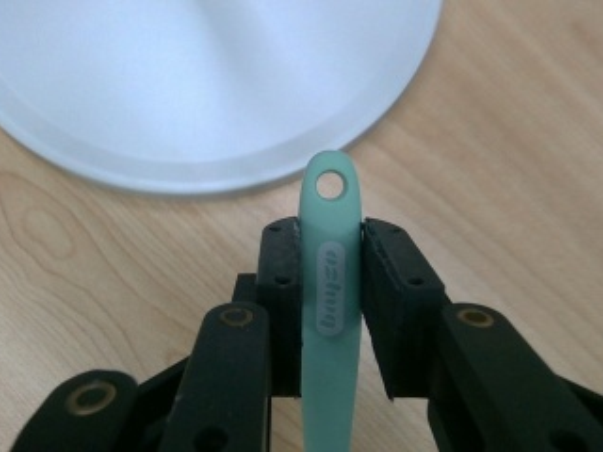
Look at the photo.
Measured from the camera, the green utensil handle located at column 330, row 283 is 4.1 inches away.
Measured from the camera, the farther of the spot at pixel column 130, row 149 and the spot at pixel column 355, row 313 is the spot at pixel column 130, row 149.
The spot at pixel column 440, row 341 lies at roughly 2.8 inches from the camera.
